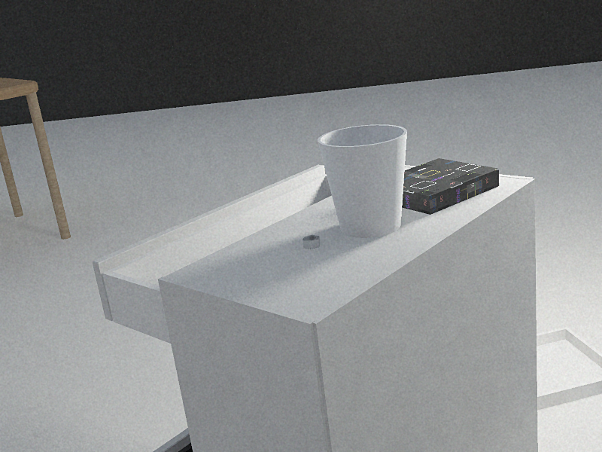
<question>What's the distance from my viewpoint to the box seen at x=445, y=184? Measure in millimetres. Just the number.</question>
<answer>799</answer>
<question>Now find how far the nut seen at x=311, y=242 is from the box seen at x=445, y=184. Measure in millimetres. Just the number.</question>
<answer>178</answer>
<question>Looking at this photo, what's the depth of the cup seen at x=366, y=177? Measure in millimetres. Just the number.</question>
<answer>705</answer>
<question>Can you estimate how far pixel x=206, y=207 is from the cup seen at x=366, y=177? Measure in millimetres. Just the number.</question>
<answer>1612</answer>
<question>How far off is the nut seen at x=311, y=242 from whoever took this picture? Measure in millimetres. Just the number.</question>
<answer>723</answer>
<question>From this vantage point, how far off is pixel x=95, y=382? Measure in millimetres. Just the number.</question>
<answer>1344</answer>
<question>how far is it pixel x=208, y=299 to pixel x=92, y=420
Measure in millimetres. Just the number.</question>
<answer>681</answer>
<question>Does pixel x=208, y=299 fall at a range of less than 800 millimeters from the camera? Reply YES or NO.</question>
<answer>YES.</answer>
